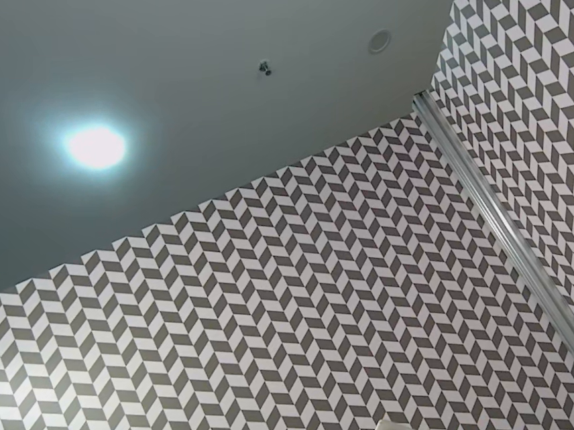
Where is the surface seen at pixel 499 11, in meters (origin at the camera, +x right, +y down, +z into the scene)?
(0.305, -0.271, 0.628)

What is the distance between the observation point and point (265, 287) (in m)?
0.77

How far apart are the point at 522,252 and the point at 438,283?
0.562ft

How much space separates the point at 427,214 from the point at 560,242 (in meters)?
0.24

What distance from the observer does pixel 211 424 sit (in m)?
0.69

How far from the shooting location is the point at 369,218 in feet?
2.66

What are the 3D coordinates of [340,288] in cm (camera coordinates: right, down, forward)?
(9.8, 12.1, 76.2)

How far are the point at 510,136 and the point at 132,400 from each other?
714 mm

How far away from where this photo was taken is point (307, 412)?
684 millimetres

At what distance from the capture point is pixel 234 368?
0.72m

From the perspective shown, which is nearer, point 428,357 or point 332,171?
point 428,357

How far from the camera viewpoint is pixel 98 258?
0.80m

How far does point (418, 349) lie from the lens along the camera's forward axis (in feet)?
2.34

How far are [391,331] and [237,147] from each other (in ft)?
1.36

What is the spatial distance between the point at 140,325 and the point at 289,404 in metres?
0.26

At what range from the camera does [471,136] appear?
800 millimetres

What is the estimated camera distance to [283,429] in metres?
0.68

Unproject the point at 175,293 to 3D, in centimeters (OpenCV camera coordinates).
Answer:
(-17.0, 12.6, 77.3)

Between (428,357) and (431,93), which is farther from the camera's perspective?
(431,93)

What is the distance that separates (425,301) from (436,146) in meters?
0.30
